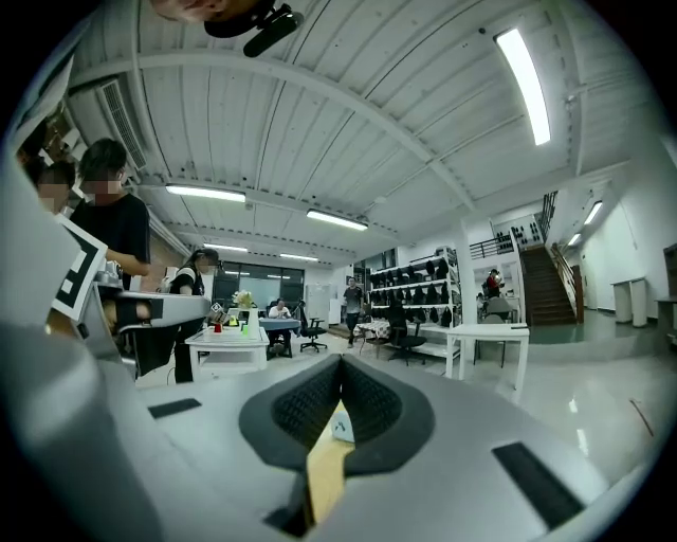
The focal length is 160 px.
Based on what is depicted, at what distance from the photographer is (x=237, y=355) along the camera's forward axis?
3.791 ft

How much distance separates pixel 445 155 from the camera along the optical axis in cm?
144.5

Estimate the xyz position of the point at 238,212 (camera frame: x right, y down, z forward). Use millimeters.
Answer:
(-2142, -1317, 2851)

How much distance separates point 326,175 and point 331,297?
3.877 metres

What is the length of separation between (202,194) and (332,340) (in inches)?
168.14

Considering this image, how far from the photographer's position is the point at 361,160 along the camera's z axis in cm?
181.2

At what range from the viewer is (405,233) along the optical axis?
3.687 meters

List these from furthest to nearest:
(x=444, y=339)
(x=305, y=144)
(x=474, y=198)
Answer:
(x=444, y=339), (x=474, y=198), (x=305, y=144)

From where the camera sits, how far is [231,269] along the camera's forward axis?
15.319 feet

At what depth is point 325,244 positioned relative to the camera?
4643mm

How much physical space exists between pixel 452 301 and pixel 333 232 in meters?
2.970

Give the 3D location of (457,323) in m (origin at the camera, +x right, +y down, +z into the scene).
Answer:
(1.979, 0.816, 2.322)

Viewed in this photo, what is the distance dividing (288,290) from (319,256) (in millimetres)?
1511

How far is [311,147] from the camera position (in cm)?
161.6

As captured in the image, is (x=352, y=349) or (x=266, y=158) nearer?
(x=266, y=158)

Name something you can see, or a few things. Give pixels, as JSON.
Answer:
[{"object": "pouch", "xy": [342, 427]}]

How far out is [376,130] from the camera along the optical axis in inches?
54.20

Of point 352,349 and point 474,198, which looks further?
point 352,349
